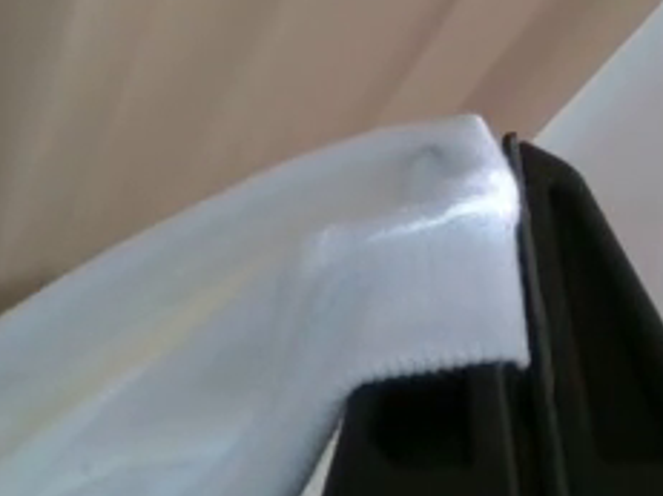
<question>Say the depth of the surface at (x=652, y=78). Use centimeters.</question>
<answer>107.6 cm.</answer>
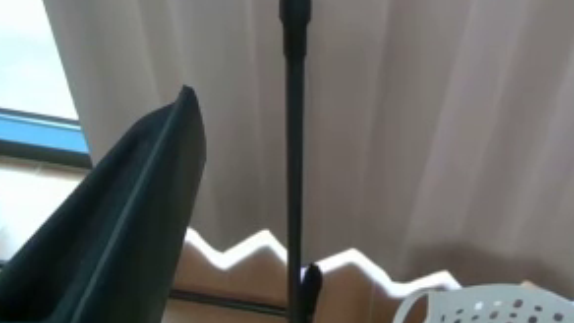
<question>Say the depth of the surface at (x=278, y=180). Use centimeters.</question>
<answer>127.8 cm.</answer>
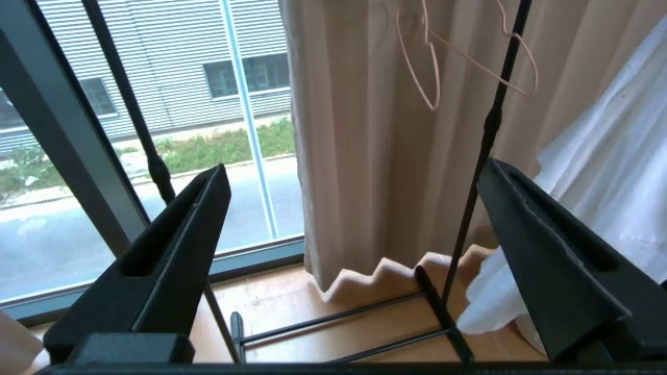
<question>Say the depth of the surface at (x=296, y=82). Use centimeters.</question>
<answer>82.5 cm.</answer>
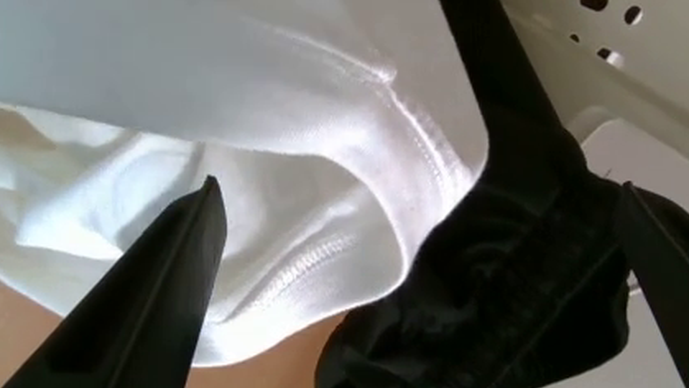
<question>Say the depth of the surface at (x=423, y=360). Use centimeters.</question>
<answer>29.1 cm.</answer>
